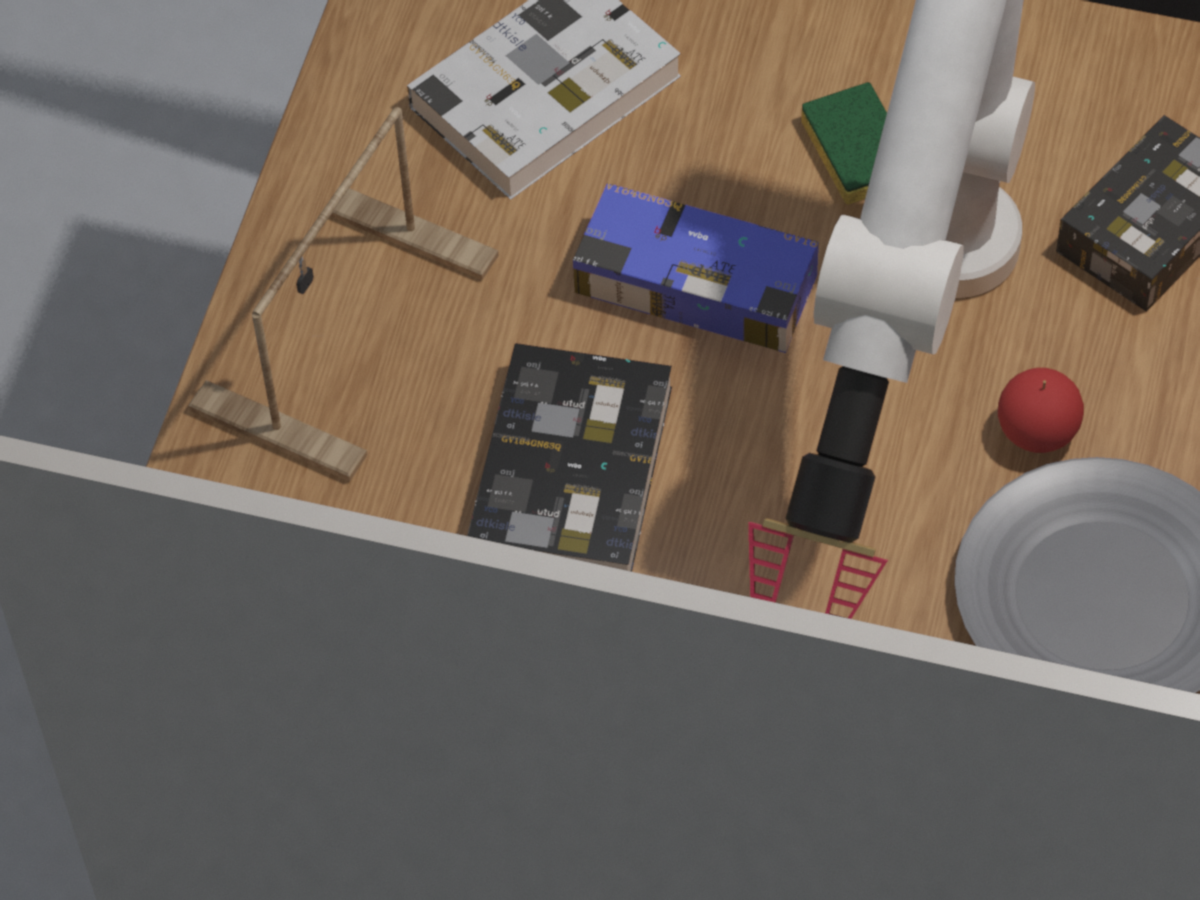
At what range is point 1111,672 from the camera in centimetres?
301.5

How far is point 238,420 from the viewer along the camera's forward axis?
10.372 ft

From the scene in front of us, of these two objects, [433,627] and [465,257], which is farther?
[465,257]

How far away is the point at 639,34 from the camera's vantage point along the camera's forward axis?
3349mm

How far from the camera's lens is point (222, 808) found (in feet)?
10.125

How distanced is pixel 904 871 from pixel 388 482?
0.586 meters

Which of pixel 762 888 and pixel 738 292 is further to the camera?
pixel 738 292

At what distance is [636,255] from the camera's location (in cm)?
319.5

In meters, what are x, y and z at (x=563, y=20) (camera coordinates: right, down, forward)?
(-0.033, -0.391, 3.360)

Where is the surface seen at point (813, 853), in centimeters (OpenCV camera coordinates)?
(16.6, 31.3, 286.7)

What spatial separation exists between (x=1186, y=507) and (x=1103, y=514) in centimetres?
6.9

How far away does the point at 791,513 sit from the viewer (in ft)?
9.420

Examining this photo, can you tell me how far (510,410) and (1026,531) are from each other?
447 millimetres

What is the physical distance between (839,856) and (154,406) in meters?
1.426

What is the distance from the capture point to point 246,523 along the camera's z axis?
2663 millimetres

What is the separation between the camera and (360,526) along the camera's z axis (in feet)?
8.668

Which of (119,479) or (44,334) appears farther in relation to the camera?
(44,334)
